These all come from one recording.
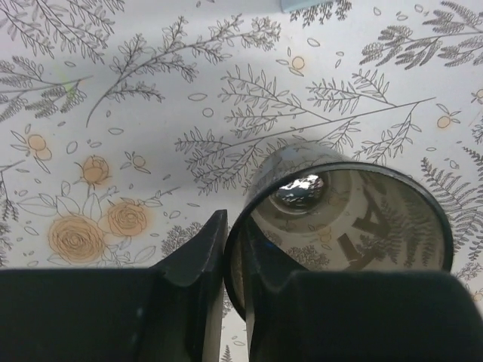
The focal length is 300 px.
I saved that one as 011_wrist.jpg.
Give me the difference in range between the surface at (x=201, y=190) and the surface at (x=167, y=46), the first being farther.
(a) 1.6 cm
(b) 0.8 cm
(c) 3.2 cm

(c)

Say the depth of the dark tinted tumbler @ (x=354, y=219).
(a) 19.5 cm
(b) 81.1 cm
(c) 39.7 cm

(a)

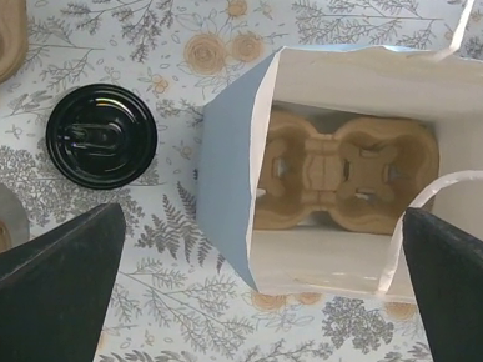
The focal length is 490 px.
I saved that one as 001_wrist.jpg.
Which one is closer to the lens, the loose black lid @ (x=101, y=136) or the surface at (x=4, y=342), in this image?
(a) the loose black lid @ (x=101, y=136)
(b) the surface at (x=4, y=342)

(b)

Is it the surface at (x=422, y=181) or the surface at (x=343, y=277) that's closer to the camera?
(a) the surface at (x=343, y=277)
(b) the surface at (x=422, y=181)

(a)

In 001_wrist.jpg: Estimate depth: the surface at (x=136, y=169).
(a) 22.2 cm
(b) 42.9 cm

(b)

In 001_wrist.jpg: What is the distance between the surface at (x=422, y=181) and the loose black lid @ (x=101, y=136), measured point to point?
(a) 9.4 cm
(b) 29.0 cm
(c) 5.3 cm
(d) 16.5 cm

(b)

